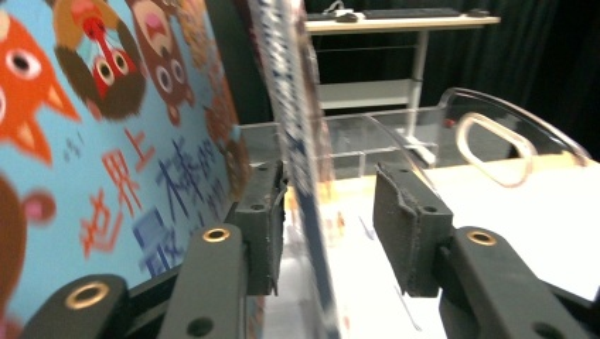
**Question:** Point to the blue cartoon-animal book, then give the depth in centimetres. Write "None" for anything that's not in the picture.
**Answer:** (106,141), 10cm

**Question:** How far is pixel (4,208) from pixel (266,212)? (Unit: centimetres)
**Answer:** 5cm

